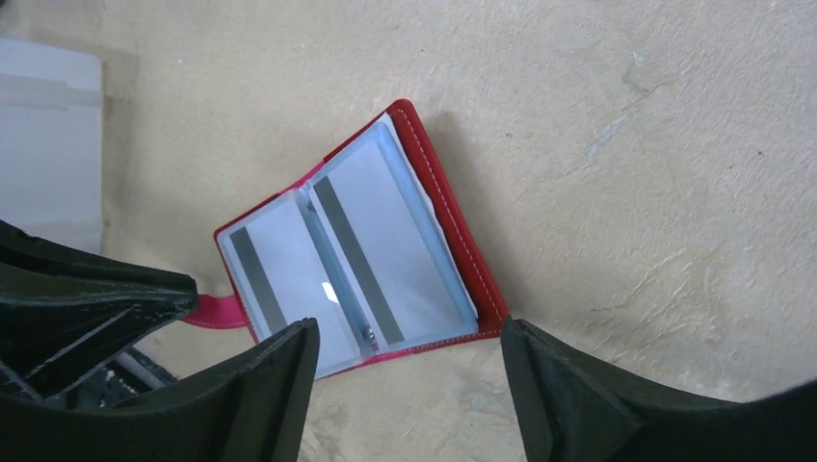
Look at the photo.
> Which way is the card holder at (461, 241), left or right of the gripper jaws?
right
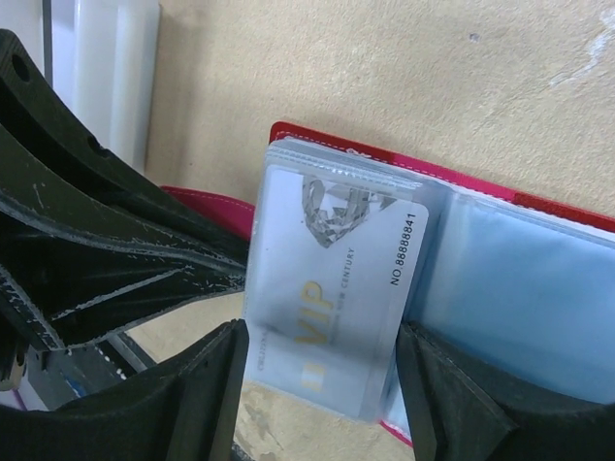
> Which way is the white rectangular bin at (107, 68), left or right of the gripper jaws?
left
